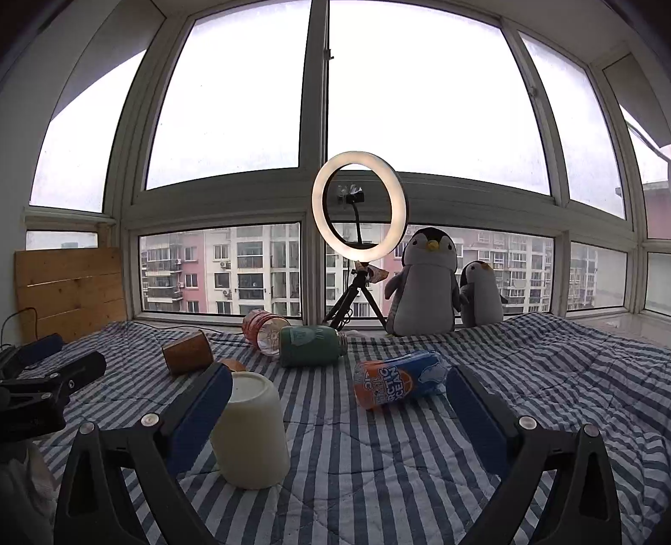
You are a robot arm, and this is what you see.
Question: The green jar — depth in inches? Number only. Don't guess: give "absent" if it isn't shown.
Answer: 17.8

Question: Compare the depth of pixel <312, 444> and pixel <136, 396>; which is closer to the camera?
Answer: pixel <312, 444>

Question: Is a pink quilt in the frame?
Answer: No.

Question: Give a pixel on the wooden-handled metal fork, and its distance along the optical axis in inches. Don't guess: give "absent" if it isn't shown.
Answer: absent

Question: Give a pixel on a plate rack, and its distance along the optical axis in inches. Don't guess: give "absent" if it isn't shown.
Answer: absent

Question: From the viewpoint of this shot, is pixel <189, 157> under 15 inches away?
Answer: No.

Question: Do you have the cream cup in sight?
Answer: Yes.

